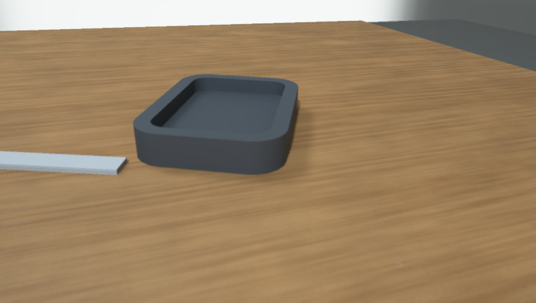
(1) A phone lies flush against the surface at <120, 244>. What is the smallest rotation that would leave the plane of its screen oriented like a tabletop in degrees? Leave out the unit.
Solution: 0
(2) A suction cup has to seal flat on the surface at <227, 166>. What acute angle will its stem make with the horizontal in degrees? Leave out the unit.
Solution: 0
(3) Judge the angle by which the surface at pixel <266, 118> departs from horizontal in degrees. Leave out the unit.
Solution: 0
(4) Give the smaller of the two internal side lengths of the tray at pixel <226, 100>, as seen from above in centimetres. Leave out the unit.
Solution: 6.6
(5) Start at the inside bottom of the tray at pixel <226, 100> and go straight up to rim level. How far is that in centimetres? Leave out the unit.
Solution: 1.0
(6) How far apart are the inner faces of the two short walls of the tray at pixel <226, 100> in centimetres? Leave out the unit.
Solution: 9.5
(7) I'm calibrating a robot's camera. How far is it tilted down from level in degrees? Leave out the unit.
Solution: 26
